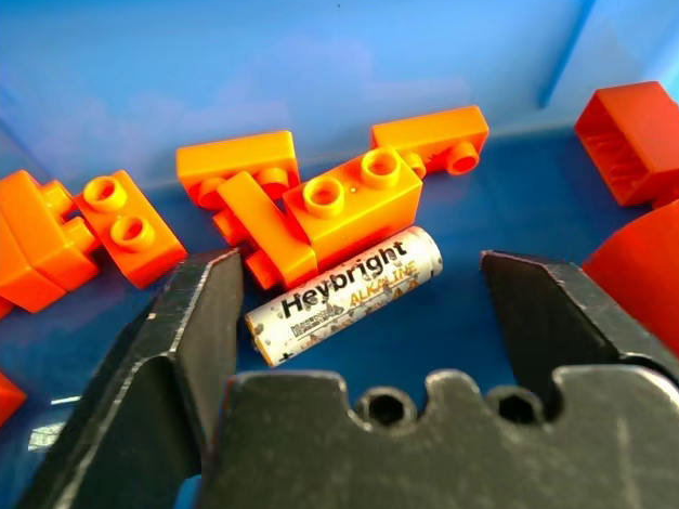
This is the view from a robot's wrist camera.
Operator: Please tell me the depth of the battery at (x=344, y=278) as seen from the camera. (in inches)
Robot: Roughly 4.1 in
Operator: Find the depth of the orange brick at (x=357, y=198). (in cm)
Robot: Roughly 10.2 cm
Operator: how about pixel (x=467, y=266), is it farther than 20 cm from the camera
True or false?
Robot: False
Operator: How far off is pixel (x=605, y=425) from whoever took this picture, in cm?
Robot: Roughly 5.2 cm
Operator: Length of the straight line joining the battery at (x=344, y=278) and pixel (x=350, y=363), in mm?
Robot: Roughly 21 mm
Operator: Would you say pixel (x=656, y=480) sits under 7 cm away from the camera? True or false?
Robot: True
